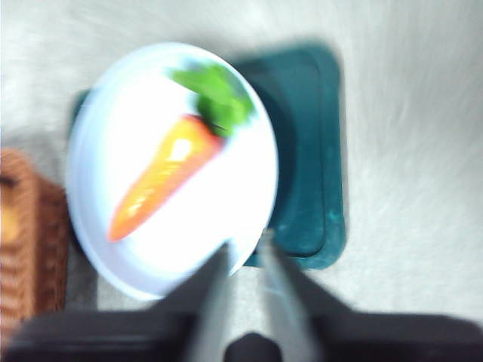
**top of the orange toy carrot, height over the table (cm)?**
Approximately 4.6 centimeters.

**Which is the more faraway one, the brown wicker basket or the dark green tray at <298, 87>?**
The brown wicker basket.

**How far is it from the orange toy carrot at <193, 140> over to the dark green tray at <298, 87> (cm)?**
Approximately 8.4 centimeters.

